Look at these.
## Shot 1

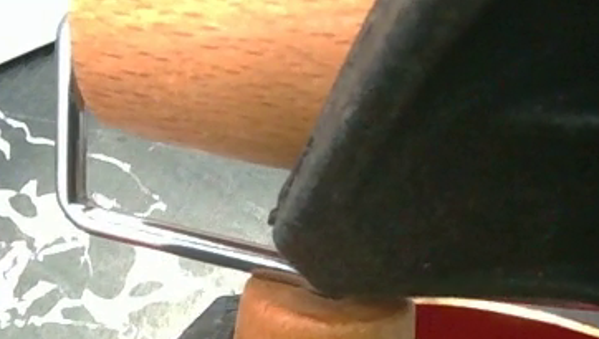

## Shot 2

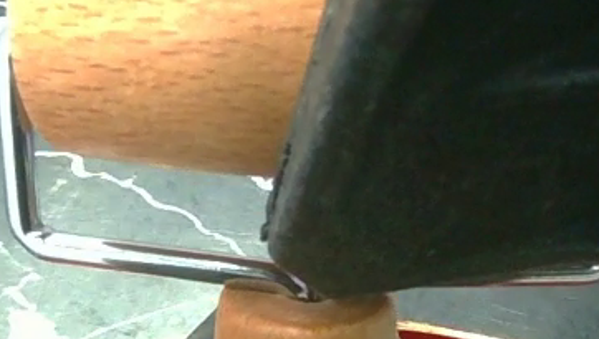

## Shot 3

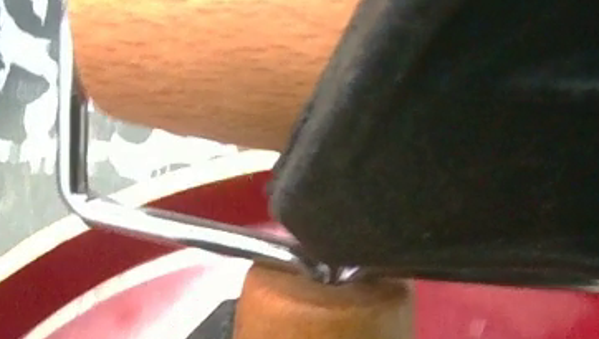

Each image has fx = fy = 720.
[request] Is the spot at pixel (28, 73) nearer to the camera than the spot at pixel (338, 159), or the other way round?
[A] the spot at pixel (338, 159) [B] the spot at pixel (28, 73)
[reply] [A] the spot at pixel (338, 159)
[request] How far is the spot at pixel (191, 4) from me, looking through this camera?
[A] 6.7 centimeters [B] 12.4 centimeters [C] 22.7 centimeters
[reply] [A] 6.7 centimeters
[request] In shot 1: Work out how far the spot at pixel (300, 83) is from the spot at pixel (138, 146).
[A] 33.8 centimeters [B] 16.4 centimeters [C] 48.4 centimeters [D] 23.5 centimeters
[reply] [B] 16.4 centimeters
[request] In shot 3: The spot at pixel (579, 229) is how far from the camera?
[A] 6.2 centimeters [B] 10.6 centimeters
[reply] [A] 6.2 centimeters
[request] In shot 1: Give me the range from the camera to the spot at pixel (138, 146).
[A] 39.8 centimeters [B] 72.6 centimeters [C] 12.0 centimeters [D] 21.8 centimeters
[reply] [D] 21.8 centimeters
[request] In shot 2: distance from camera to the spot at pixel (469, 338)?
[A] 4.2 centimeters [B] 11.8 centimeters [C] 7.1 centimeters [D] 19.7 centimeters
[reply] [D] 19.7 centimeters
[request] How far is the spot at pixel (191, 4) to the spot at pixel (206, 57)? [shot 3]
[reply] 0.5 centimeters
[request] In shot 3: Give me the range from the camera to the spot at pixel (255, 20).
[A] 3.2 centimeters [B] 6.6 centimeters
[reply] [B] 6.6 centimeters
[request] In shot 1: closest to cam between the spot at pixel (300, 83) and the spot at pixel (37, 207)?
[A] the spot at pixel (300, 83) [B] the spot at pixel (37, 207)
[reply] [A] the spot at pixel (300, 83)
